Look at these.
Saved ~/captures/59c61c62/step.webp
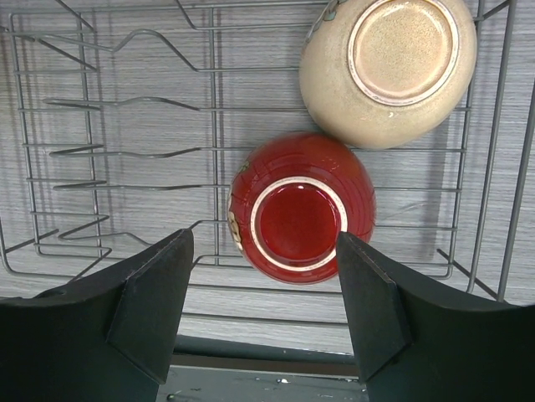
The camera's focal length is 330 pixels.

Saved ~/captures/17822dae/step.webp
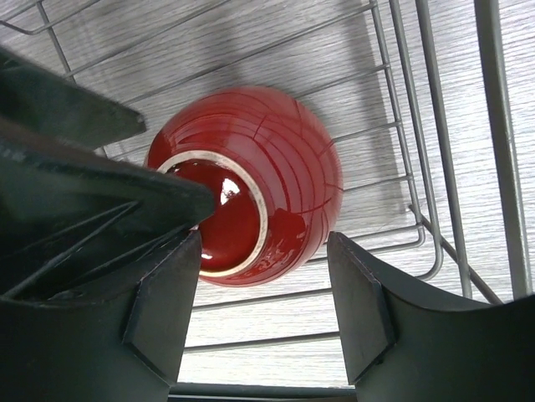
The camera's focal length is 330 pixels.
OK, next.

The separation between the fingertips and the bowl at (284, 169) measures 1.3 inches.
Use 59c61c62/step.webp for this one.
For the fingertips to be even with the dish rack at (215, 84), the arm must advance 6.6 inches.
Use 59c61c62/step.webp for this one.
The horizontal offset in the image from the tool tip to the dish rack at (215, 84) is 1.7 inches left.
